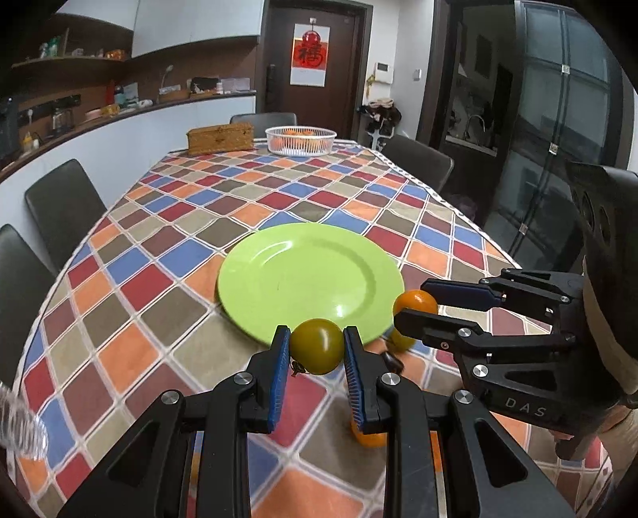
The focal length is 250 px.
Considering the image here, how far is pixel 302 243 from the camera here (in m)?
0.350

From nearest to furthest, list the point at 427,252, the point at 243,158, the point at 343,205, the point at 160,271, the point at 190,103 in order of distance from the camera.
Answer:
the point at 160,271, the point at 427,252, the point at 343,205, the point at 243,158, the point at 190,103

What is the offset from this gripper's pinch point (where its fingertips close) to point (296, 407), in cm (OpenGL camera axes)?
(-1.7, -8.1, -5.4)

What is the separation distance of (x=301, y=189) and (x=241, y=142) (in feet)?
1.507

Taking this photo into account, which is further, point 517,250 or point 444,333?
point 517,250

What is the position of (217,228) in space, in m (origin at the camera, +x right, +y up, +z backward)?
(-0.165, 0.072, -0.384)

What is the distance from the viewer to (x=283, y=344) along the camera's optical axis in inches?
4.36

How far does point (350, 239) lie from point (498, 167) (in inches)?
53.98

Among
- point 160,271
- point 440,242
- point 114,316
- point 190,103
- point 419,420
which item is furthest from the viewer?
point 190,103

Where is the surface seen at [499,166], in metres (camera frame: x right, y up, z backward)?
(1.079, 0.617, -1.055)

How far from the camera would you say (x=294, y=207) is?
0.457 m

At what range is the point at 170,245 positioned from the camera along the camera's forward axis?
13.42 inches

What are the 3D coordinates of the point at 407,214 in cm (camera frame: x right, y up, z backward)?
(19.2, 11.9, -48.2)

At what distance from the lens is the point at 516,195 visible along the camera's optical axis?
1.001 metres

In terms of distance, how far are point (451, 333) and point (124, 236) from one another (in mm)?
504

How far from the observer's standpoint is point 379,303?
0.264 m

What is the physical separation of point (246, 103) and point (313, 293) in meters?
1.826

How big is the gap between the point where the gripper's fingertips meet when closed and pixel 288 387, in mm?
99

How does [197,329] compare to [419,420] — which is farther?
[197,329]

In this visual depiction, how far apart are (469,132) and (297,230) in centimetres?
297.1

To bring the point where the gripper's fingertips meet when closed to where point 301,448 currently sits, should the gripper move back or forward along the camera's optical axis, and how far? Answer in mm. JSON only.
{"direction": "forward", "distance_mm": 26}

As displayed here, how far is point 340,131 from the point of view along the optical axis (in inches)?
86.48

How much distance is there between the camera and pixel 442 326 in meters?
0.115

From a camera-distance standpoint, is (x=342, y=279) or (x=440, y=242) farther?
(x=440, y=242)

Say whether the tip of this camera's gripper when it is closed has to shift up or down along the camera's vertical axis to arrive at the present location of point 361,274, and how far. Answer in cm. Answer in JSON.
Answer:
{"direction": "up", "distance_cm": 3.0}

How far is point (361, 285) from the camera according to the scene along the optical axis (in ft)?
0.976

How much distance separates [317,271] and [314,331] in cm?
19.7
